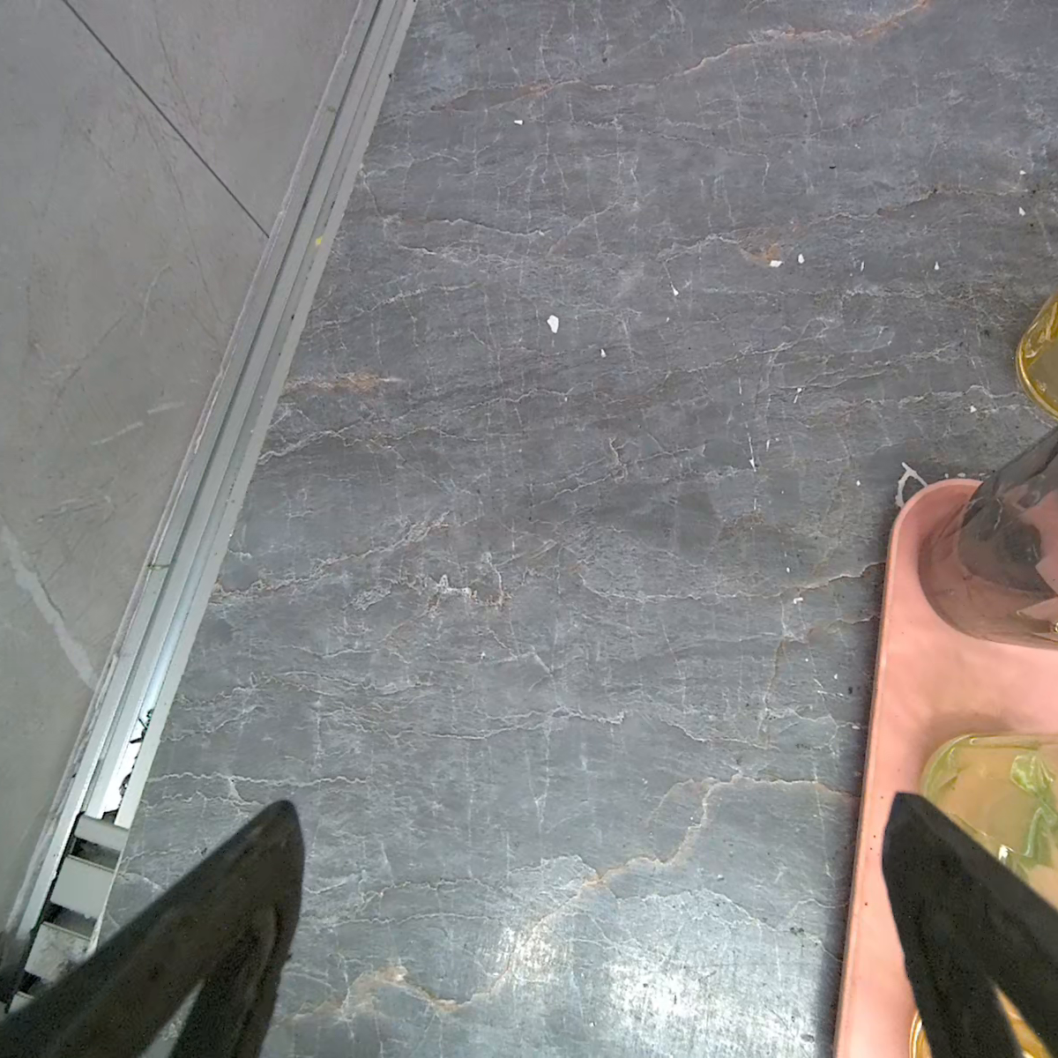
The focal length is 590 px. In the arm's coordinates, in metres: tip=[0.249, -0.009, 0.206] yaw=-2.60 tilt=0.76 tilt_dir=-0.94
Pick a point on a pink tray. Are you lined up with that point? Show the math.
Pink tray: at (957, 685)
Spot straight below the gripper: (625, 746)
Gap right in the picture: about 0.154 m
Gap up in the picture: about 0.025 m
Picture right, in the arm's axes = (cos(yaw), sin(yaw)) = (cos(-2.60), sin(-2.60)) = (-0.857, -0.516)
Picture up, in the arm's axes = (-sin(yaw), cos(yaw)) = (0.516, -0.857)
Move = gap right * picture right + gap up * picture up = 0.154 * (-0.857, -0.516) + 0.025 * (0.516, -0.857) = (-0.119, -0.101) m
Target = tip + move = (0.249, -0.009) + (-0.119, -0.101) = (0.130, -0.110) m
Length of the move = sqrt((-0.119)^2 + (-0.101)^2) = 0.156 m
Lined up (within 0.02 m)? 0.156 >= 0.02, so no
